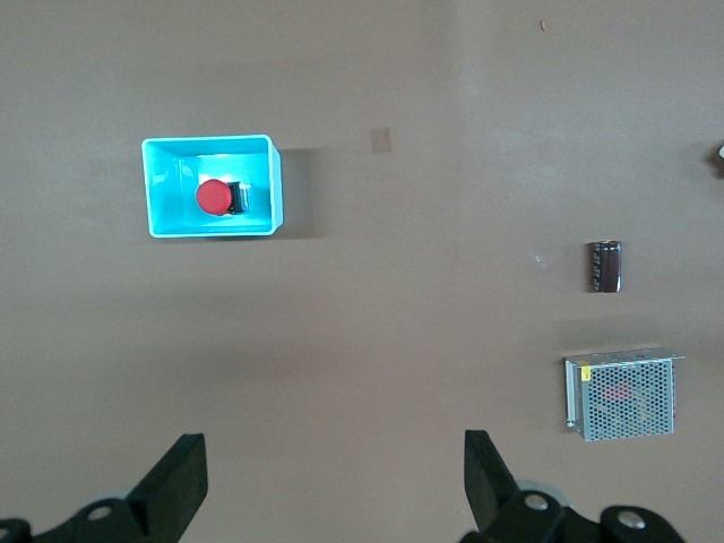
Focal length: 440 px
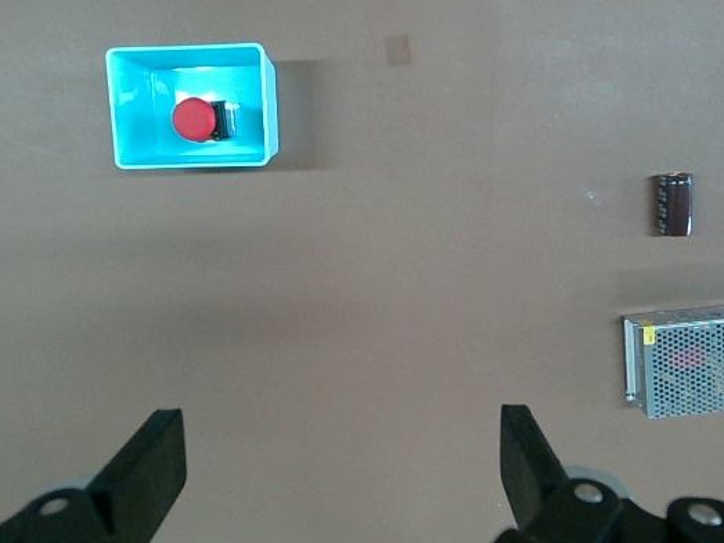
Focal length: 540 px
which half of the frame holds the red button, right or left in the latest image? left
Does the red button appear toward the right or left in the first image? left
